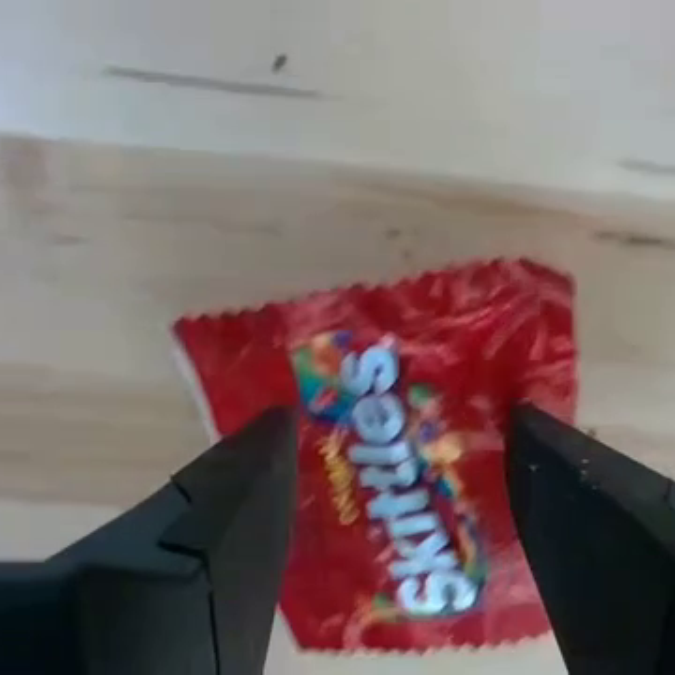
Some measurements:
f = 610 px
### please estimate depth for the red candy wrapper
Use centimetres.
10.3 centimetres.

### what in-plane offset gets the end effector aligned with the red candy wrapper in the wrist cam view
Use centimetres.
Left by 0.3 centimetres and up by 1.5 centimetres.

